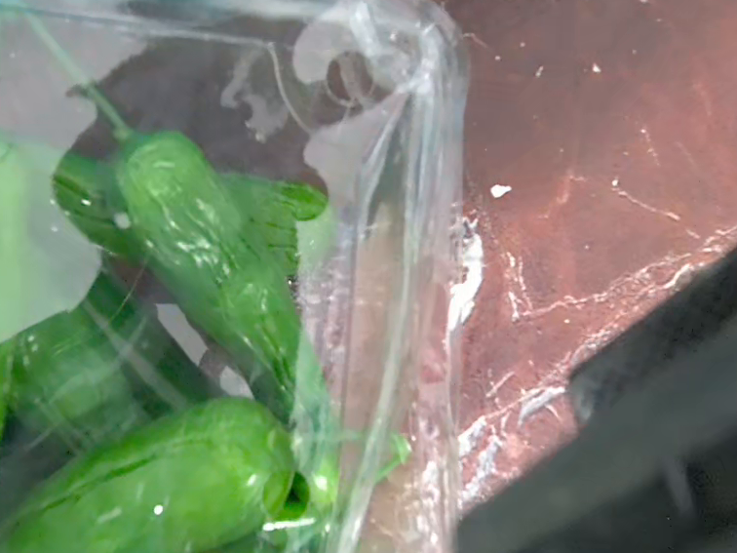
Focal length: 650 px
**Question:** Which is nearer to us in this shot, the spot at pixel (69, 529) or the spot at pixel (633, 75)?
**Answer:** Looks like the spot at pixel (69, 529).

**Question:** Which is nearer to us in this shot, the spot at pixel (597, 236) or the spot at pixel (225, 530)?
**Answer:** Looks like the spot at pixel (225, 530).

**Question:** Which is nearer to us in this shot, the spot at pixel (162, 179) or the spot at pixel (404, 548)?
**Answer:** Looks like the spot at pixel (162, 179).

